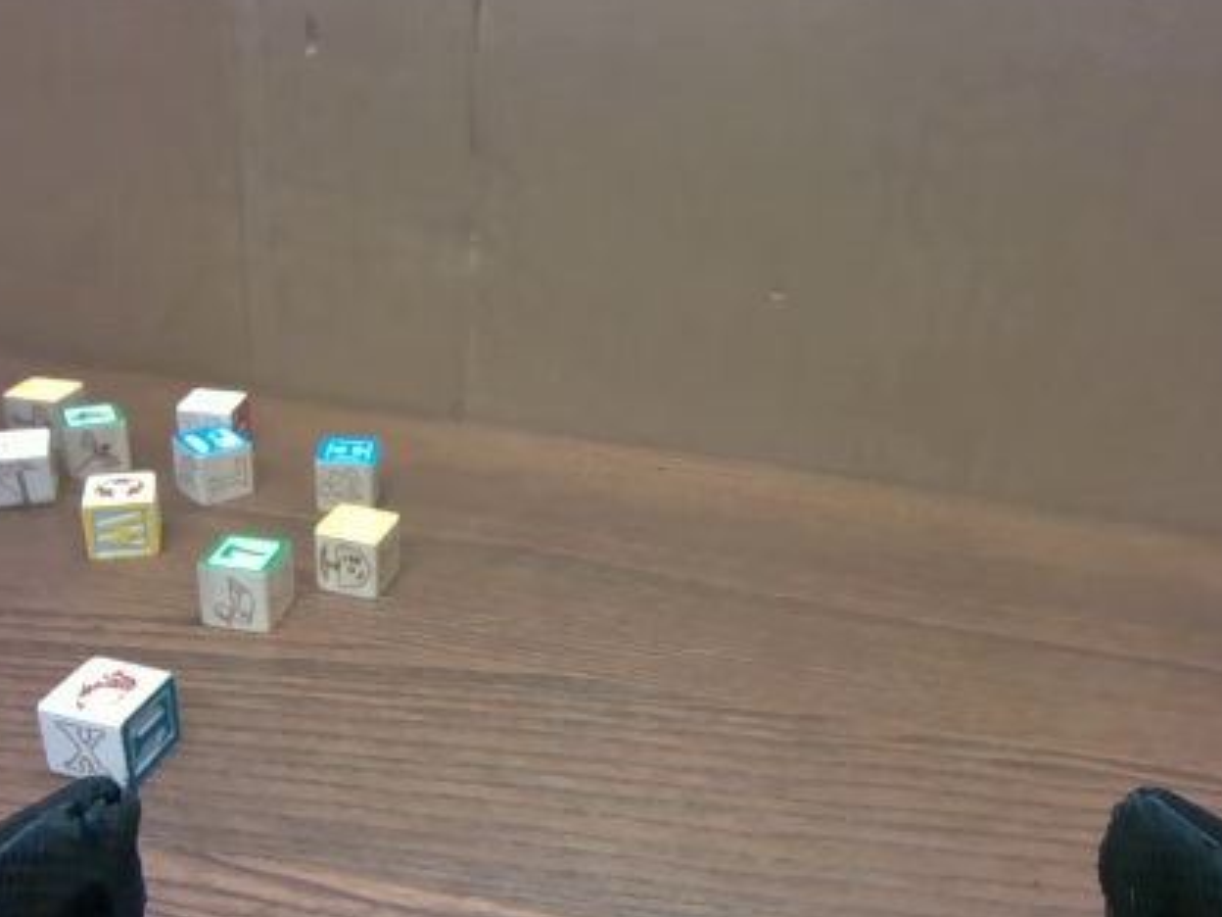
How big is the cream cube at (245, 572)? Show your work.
Real size ≈ 4.1 cm
Opposite edges: (245, 533), (245, 627)
Size in pixels = 627 - 533 = 94 px
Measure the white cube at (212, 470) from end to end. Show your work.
Real size ≈ 4.0 cm
Opposite edges: (212, 427), (212, 504)
Size in pixels = 504 - 427 = 77 px
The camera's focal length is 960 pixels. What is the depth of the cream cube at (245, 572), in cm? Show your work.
Distance from the camera = focal length · real size / size in pixels = 960 · 4.1 / 94 = 41.9 cm
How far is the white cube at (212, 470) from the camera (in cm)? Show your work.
Distance from the camera = focal length · real size / size in pixels = 960 · 4.0 / 77 = 49.9 cm
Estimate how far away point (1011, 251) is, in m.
0.57
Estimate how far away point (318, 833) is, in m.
0.32
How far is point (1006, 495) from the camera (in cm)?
63.7
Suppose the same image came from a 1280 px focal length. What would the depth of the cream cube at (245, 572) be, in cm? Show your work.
Distance from the camera = focal length · real size / size in pixels = 1280 · 4.1 / 94 = 55.8 cm
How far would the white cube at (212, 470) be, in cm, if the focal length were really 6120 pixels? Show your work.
Distance from the camera = focal length · real size / size in pixels = 6120 · 4.0 / 77 = 317.9 cm
